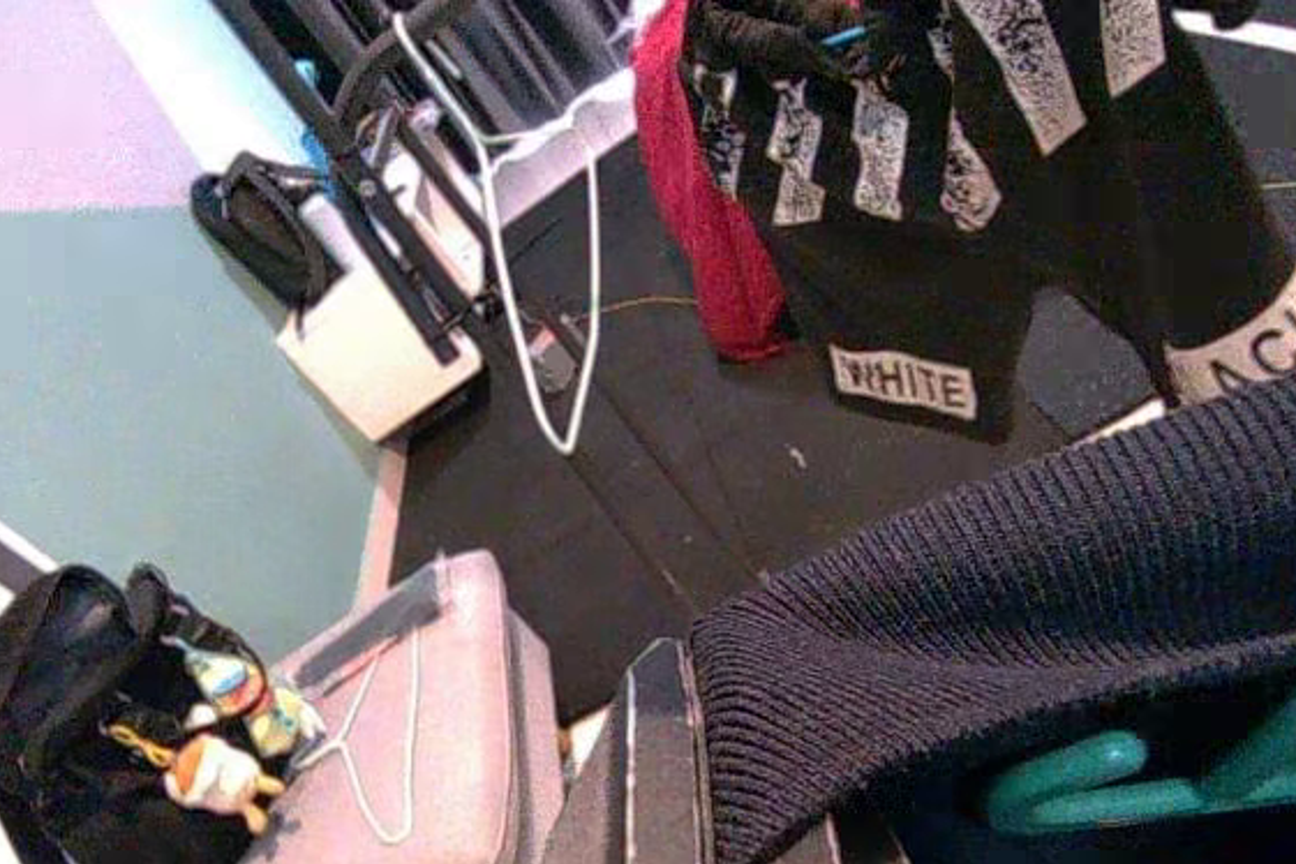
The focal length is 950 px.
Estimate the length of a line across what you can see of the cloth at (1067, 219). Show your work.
Physical size ≈ 36.9 cm
Endpoints: (754, 219), (1269, 219)
Apparent size = 1269 − 754 = 515 px
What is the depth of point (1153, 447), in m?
0.077
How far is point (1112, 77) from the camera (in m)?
0.531
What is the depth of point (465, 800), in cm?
94.4
